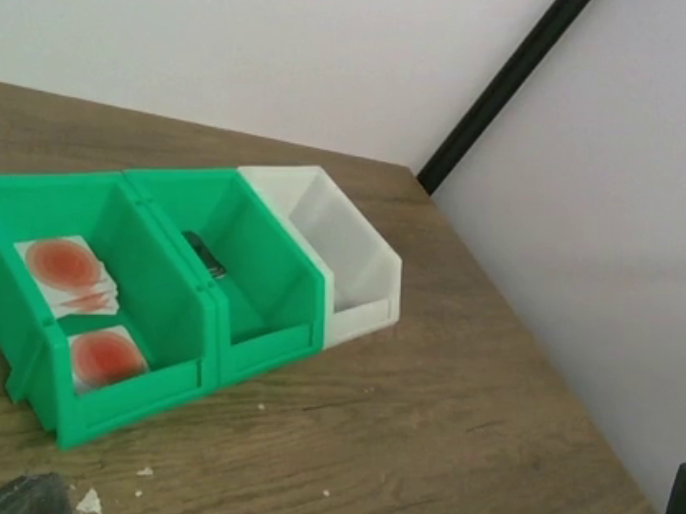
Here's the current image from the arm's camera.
nearer item, point (170,17) vs point (630,205): point (170,17)
additional distance point (386,277) beyond point (43,455) (m): 0.25
viewer distance to point (586,208) (m): 0.87
point (574,63) z-depth (m): 0.90
depth of point (434,218) (m): 0.95
point (170,17) ↔ point (43,455) distance (m): 0.46
line length point (630,205) to point (434,218) (m): 0.27
